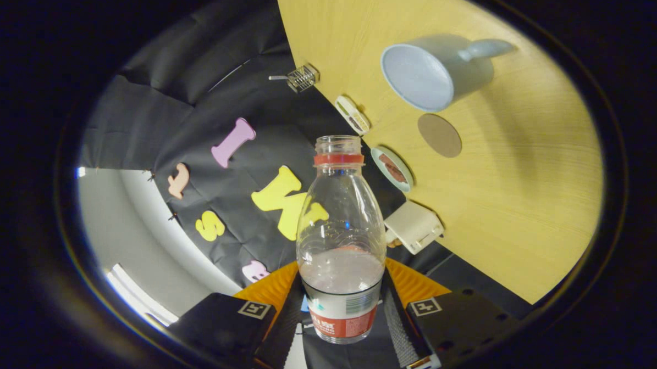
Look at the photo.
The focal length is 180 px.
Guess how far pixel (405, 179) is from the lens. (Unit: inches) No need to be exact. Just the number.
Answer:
21
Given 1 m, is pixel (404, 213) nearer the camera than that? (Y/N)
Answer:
Y.
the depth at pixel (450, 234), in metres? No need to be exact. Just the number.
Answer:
0.50
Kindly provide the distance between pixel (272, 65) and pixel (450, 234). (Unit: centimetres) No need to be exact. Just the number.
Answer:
128
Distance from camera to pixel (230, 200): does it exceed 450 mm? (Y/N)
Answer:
Y.
